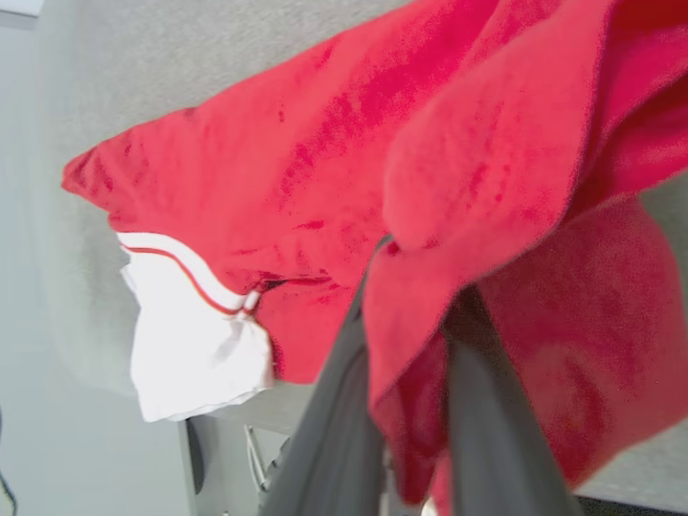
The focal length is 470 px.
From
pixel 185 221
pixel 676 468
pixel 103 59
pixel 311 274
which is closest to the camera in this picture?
pixel 676 468

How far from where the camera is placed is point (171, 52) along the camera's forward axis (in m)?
0.307

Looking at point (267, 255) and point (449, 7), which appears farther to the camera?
point (267, 255)

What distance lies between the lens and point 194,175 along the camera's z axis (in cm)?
26.7

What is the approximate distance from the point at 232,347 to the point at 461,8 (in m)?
0.200

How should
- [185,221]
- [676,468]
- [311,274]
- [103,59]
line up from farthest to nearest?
[103,59] > [185,221] > [311,274] > [676,468]

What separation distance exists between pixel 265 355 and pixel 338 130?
127mm

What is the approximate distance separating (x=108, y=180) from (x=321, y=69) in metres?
0.215

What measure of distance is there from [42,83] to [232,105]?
47.9 cm

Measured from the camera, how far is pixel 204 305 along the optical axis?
275 mm

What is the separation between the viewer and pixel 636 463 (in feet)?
0.457

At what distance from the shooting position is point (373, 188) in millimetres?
176

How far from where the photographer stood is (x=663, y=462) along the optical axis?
0.438 feet

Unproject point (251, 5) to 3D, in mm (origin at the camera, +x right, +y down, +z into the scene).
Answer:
(-47, -127, 234)

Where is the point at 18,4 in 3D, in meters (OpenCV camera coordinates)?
(-0.641, -0.501, 0.956)

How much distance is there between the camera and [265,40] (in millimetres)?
227

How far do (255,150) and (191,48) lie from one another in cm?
10.9

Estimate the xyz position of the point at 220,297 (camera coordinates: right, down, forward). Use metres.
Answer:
(-0.064, 0.020, 0.261)

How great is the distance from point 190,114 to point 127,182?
0.268ft

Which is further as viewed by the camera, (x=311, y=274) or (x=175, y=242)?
(x=175, y=242)

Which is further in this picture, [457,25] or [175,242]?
[175,242]

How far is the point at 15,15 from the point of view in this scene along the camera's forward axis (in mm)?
993

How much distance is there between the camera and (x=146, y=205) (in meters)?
0.311
